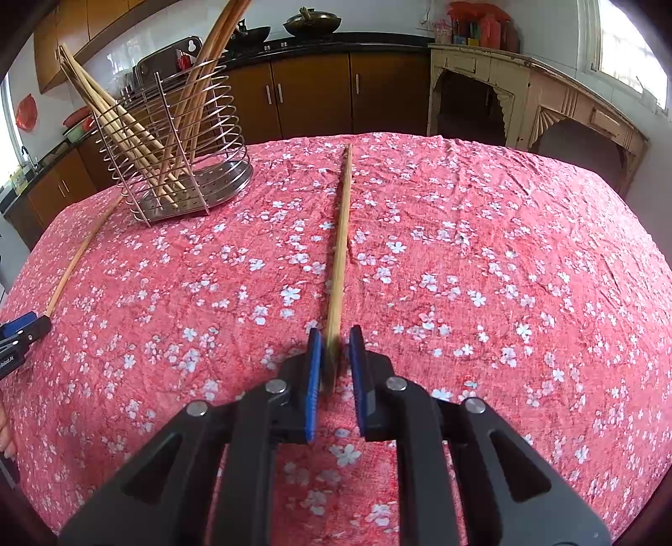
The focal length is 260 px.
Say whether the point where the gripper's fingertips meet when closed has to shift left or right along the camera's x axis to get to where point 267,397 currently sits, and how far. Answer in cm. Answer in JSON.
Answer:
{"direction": "left", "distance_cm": 2.2}

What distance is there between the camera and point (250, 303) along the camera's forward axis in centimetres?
14.7

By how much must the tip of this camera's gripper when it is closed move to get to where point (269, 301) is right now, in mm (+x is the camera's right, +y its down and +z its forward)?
(-40, -20, 18)

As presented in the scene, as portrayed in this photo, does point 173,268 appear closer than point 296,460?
No

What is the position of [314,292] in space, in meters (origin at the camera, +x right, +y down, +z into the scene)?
(-0.012, 0.011, 0.150)

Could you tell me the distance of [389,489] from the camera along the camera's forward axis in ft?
0.263

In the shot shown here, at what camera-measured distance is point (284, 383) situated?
7.8 cm

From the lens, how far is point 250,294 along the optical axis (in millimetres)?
151

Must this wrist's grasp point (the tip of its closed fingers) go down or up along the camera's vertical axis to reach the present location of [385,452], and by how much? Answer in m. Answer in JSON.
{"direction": "down", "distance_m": 0.041}

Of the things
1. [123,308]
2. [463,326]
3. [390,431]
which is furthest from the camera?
[123,308]

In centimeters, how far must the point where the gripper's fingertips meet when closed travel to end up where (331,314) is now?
1.7

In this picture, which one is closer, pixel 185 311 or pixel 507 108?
pixel 185 311

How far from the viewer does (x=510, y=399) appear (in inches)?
3.86

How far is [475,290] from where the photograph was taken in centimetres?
14.3

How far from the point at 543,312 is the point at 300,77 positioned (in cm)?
132.0

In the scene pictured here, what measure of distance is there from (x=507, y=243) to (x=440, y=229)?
5.8cm

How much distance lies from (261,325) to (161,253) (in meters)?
0.124

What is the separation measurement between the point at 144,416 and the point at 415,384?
0.143 m

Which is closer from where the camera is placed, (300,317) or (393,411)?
(393,411)

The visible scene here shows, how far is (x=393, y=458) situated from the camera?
9.0 cm

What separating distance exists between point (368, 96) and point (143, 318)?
133.9cm

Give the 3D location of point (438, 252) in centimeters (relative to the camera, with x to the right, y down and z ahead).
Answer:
(7.0, -1.5, 16.5)

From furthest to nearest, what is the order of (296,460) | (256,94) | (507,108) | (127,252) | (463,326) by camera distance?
(256,94), (507,108), (127,252), (463,326), (296,460)

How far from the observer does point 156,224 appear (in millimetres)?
214

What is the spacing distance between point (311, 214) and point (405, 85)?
1.265 metres

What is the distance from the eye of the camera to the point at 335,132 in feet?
4.016

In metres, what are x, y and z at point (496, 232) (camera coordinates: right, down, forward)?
(0.131, -0.034, 0.178)
